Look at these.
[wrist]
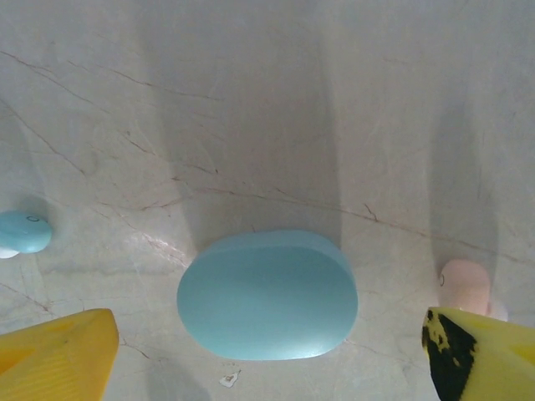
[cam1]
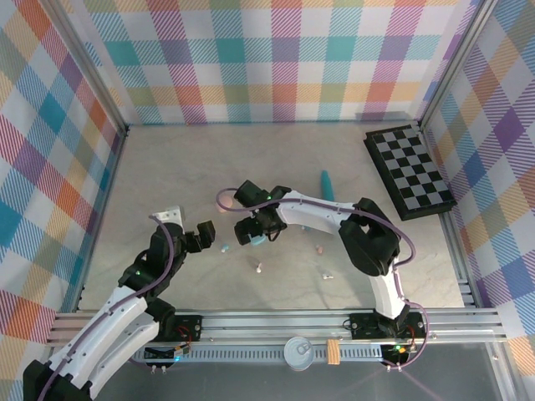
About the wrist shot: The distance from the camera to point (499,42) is 10.2 centimeters.
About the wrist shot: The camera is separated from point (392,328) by 12.6 centimeters.
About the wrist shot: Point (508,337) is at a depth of 7.1 centimeters.
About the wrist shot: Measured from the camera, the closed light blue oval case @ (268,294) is 10.3 centimeters away.
